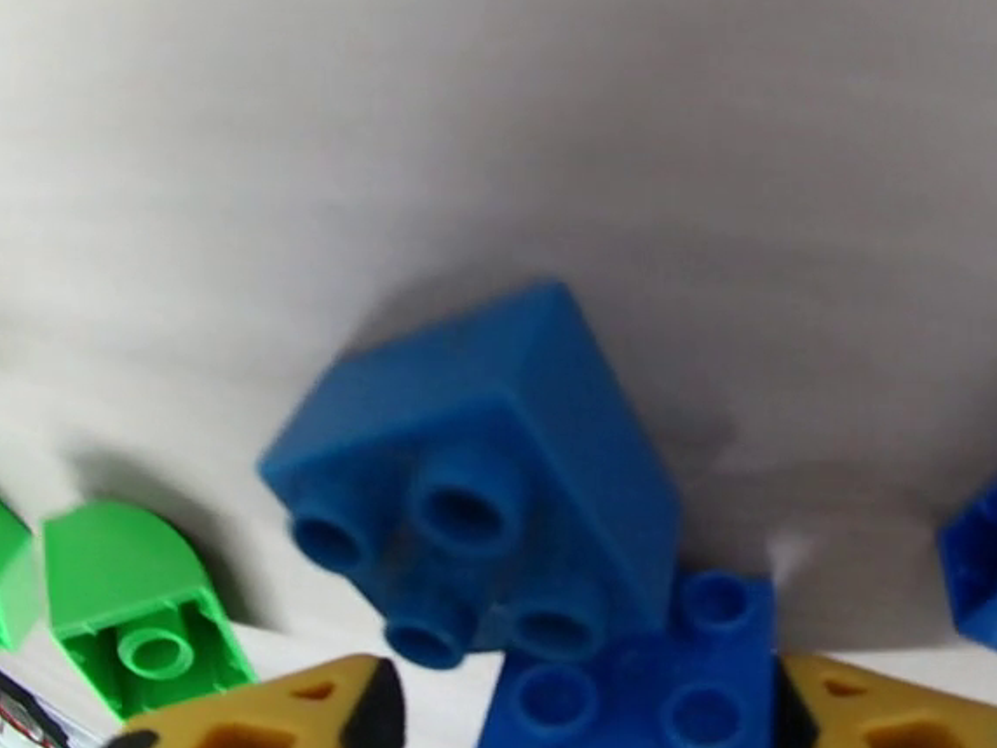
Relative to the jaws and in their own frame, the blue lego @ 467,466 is 1.2cm left, 4.9cm up and 1.2cm back.
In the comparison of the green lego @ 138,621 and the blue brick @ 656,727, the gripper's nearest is the blue brick.
